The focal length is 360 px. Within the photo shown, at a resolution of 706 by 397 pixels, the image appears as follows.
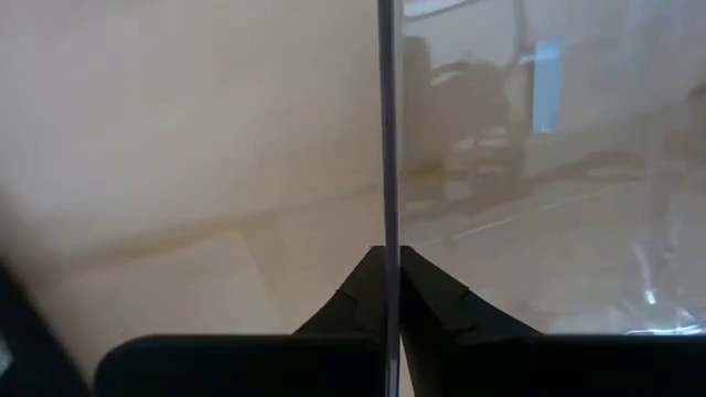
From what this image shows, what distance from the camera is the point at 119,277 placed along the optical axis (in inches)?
6.73

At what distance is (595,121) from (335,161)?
0.098m

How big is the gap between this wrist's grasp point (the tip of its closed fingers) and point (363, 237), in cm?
4.5

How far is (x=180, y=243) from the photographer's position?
6.35 inches

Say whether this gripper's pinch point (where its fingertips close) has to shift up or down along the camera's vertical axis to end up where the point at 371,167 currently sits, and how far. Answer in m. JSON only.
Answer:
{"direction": "up", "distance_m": 0.033}

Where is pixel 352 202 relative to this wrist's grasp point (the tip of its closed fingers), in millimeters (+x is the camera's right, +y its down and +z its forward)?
(-12, -19, 39)

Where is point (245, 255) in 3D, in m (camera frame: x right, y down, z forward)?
(-0.050, 0.024, 0.161)

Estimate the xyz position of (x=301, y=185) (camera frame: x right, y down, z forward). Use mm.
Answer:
(-22, -7, 147)

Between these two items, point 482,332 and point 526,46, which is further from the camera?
point 526,46

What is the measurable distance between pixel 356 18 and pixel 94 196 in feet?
0.443

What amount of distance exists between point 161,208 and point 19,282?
0.091 m

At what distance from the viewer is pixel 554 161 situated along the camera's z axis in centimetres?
13.7

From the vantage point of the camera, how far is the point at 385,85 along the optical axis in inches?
5.15

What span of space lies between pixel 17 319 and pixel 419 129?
0.205m

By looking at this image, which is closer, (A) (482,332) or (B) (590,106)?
(A) (482,332)

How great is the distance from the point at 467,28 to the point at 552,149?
5.5 centimetres

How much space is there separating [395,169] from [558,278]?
8.7cm

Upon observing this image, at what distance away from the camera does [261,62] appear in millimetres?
131

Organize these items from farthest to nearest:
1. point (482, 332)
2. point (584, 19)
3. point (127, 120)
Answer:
point (127, 120) > point (584, 19) > point (482, 332)

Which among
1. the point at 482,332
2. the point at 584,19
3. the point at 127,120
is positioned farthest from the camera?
the point at 127,120

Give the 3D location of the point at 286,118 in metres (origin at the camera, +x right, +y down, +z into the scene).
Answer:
(-0.027, -0.032, 0.138)

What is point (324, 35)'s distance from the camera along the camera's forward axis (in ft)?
0.414

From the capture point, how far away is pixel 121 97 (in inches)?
5.49

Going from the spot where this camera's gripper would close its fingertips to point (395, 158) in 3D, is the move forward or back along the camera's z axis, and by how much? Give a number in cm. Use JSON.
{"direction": "forward", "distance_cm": 3.1}

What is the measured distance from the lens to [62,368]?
18.2 cm

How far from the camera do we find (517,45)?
12.3cm

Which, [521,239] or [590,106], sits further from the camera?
[521,239]
